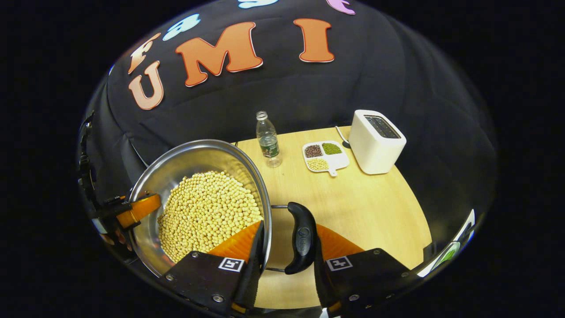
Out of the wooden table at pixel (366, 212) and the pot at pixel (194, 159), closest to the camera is the pot.
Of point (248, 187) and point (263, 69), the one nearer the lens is point (248, 187).
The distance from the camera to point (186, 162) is 19 centimeters.
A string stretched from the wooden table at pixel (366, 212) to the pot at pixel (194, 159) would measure 38 centimeters.
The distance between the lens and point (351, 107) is 53 centimeters.
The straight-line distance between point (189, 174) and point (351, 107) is 64 centimeters.
